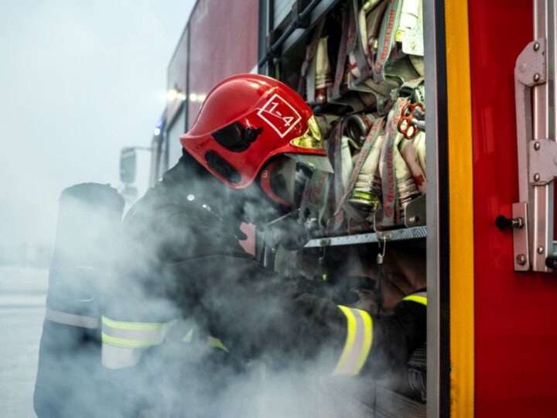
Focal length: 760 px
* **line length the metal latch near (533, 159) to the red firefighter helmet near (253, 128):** 2 ft
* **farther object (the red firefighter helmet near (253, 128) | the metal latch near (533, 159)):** The red firefighter helmet
